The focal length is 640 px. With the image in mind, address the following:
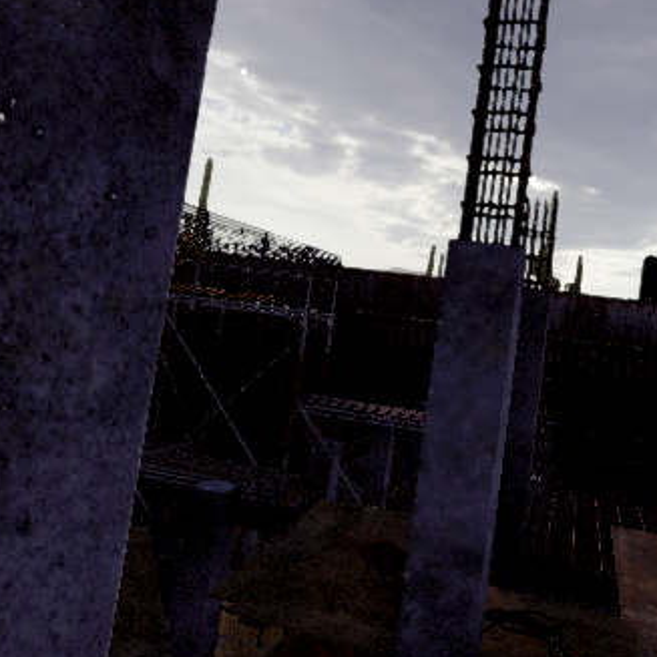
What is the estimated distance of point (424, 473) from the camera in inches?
206

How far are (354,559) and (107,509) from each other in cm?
888

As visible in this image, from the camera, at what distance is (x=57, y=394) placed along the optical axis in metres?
0.78

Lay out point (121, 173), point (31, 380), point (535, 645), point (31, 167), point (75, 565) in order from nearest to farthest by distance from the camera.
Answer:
point (31, 167)
point (31, 380)
point (121, 173)
point (75, 565)
point (535, 645)

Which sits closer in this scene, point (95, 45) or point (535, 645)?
point (95, 45)

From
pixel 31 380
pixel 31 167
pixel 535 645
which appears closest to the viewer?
pixel 31 167

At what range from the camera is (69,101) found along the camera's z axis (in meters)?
0.72

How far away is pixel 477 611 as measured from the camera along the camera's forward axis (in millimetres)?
5069

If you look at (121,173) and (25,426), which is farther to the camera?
(121,173)

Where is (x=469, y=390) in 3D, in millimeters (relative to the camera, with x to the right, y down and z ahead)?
(1159, 488, 5111)

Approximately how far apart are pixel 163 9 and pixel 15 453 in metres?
0.54

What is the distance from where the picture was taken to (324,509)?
11594 mm

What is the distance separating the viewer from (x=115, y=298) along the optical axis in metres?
0.84

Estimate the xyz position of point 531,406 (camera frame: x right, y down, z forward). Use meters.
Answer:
(3.18, 1.20, 9.67)

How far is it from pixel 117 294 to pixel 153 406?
64.4ft

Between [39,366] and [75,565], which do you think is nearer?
[39,366]

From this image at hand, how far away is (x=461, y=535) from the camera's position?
513cm

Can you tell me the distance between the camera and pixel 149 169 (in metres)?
0.85

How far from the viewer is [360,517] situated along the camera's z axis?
11.3 m

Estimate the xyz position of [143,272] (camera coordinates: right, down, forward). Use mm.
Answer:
(-224, -77, 874)

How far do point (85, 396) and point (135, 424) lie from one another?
0.35 ft

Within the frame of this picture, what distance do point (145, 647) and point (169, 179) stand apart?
275 inches

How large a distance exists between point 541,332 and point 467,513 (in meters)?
5.22
